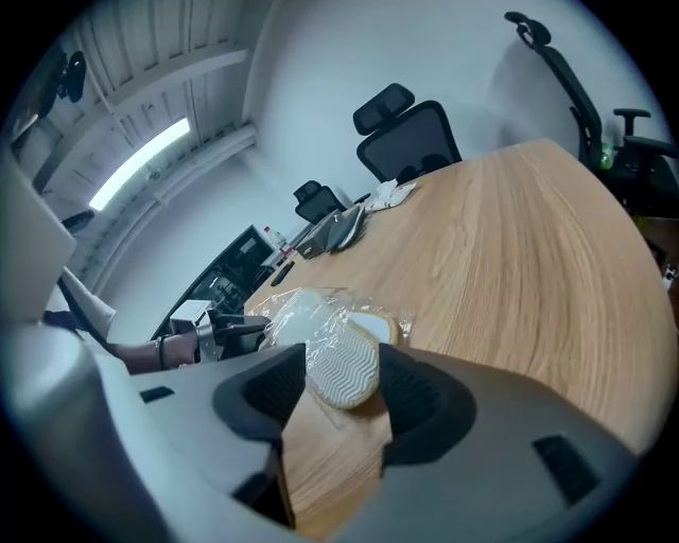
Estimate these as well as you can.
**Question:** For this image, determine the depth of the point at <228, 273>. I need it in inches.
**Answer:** ~95 in

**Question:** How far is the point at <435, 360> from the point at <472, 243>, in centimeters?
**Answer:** ~18 cm

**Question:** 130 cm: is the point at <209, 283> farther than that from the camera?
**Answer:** yes

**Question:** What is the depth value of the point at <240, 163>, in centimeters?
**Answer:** ~228 cm

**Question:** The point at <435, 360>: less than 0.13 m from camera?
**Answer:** yes

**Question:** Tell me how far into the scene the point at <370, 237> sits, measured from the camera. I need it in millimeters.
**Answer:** ~399 mm

